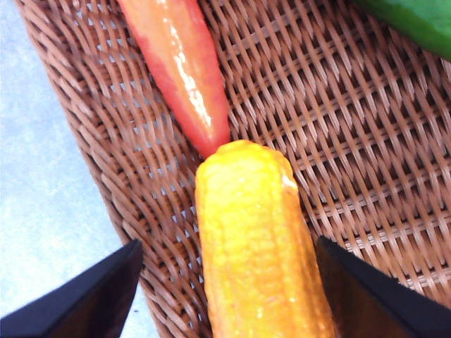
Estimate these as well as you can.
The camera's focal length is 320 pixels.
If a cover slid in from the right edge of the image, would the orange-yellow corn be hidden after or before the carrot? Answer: Before
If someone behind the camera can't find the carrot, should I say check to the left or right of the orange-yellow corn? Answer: Left
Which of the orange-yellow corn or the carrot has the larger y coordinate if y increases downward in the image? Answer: The orange-yellow corn
